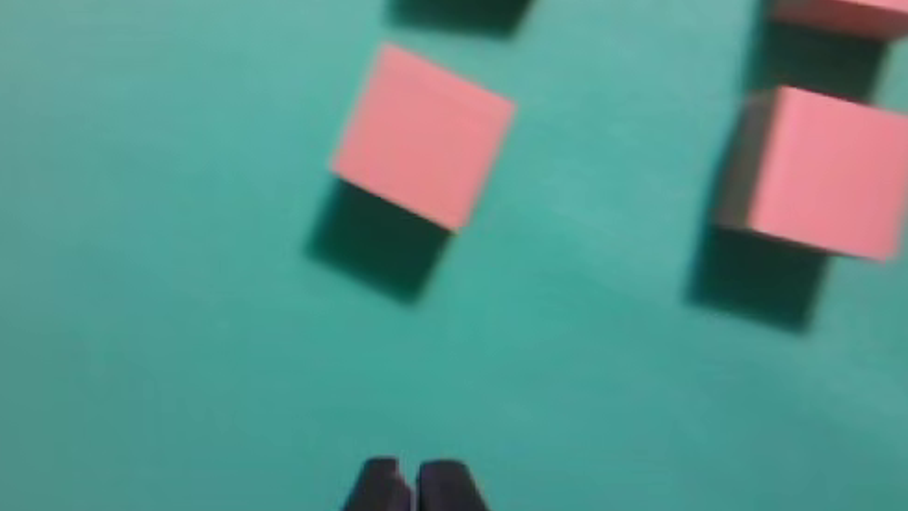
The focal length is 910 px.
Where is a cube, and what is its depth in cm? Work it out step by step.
Location: (821, 175)
Endpoints: (804, 243), (839, 101)
Size in the image = √((839 - 804)² + (243 - 101)²) = 146 px
True size ≈ 3.1 cm
Depth = focal length × true size / size in the image = 910 × 3.1 / 146 = 19.3 cm
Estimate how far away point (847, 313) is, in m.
0.223
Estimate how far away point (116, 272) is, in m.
0.231
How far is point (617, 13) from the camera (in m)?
0.219
